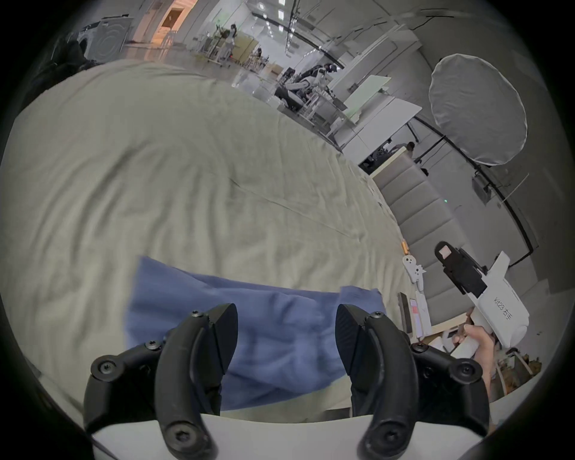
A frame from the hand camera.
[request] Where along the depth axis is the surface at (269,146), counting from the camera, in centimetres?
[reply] Approximately 46.4 centimetres.
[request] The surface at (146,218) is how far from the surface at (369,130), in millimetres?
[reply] It comes to 3591 millimetres.
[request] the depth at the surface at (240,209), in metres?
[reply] That's 0.273 metres.
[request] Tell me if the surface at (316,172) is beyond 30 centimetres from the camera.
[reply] yes
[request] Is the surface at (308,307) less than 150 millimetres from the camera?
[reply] no
